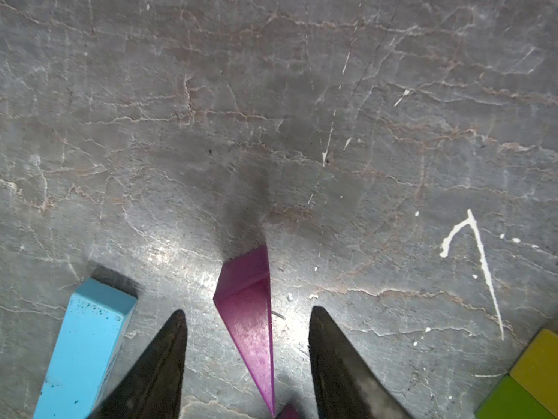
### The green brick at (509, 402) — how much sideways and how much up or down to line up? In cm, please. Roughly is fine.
13 right, 6 down

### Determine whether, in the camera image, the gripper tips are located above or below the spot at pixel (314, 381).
above

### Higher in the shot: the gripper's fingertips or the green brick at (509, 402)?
the gripper's fingertips

